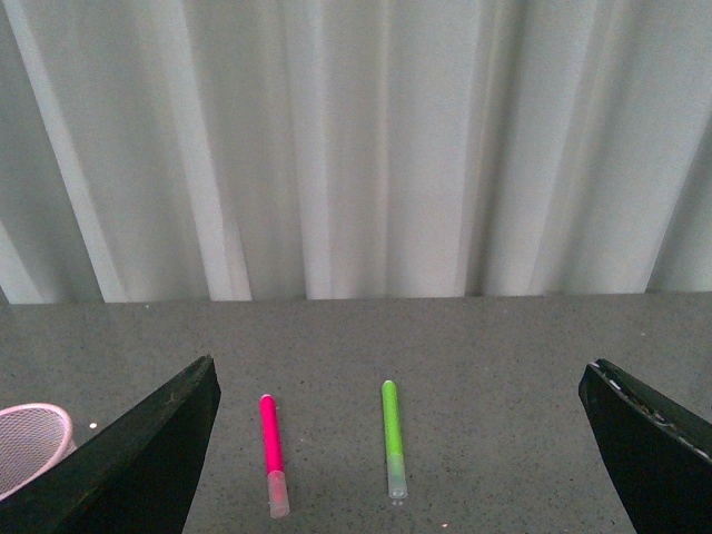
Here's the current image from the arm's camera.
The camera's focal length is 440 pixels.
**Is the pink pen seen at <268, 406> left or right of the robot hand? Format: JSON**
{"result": "left"}

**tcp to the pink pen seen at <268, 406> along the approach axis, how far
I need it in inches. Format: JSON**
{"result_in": 9.8}

